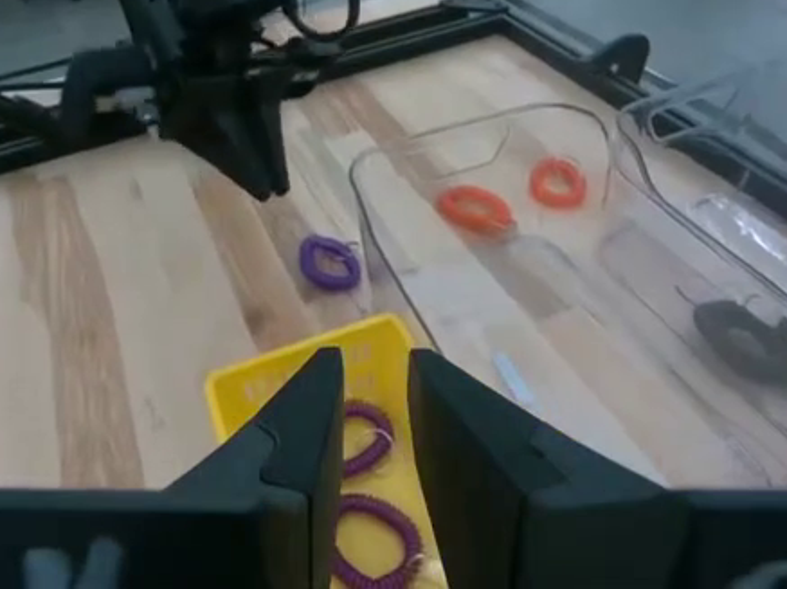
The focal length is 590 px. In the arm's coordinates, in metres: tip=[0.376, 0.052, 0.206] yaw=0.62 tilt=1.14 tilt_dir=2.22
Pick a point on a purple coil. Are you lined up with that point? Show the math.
Purple coil: pixel (362, 505)
Where the gripper would land if lowered straight down: below the picture
Offset right in the picture ~ -0.004 m
Offset up in the picture ~ 0.064 m
Picture right, in the arm's axes = (cos(yaw), sin(yaw)) = (cos(0.62), sin(0.62)) = (0.814, 0.581)
Picture up, in the arm's axes = (-sin(yaw), cos(yaw)) = (-0.581, 0.814)
Move = offset right * picture right + offset up * picture up = -0.004 * (0.814, 0.581) + 0.064 * (-0.581, 0.814) = (-0.040, 0.050) m
Target = tip + move = (0.376, 0.052) + (-0.040, 0.050) = (0.336, 0.102) m
Length of the move = sqrt((-0.040)**2 + 0.050**2) = 0.064 m
Lined up (within 0.02 m)? 0.064 >= 0.02, so no
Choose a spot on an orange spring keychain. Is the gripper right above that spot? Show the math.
Orange spring keychain: pixel (555, 168)
Where the gripper would land if lowered straight down: below the picture
Offset right in the picture ~ 0.174 m
Offset up in the picture ~ 0.345 m
Picture right, in the arm's axes = (cos(yaw), sin(yaw)) = (cos(0.62), sin(0.62)) = (0.814, 0.581)
Picture up, in the arm's axes = (-sin(yaw), cos(yaw)) = (-0.581, 0.814)
Move = offset right * picture right + offset up * picture up = 0.174 * (0.814, 0.581) + 0.345 * (-0.581, 0.814) = (-0.059, 0.382) m
Target = tip + move = (0.376, 0.052) + (-0.059, 0.382) = (0.317, 0.434) m
Length of the move = sqrt((-0.059)**2 + 0.382**2) = 0.387 m
Lined up (within 0.02 m)? 0.387 >= 0.02, so no
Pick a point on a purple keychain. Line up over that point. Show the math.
Purple keychain: pixel (330, 281)
Where the gripper would land if lowered straight down: below the picture
Offset right in the picture ~ -0.019 m
Offset up in the picture ~ 0.230 m
Picture right, in the arm's axes = (cos(yaw), sin(yaw)) = (cos(0.62), sin(0.62)) = (0.814, 0.581)
Picture up, in the arm's axes = (-sin(yaw), cos(yaw)) = (-0.581, 0.814)
Move = offset right * picture right + offset up * picture up = -0.019 * (0.814, 0.581) + 0.230 * (-0.581, 0.814) = (-0.149, 0.176) m
Target = tip + move = (0.376, 0.052) + (-0.149, 0.176) = (0.227, 0.228) m
Length of the move = sqrt((-0.149)**2 + 0.176**2) = 0.231 m
Lined up already (within 0.02 m)? 0.231 >= 0.02, so no
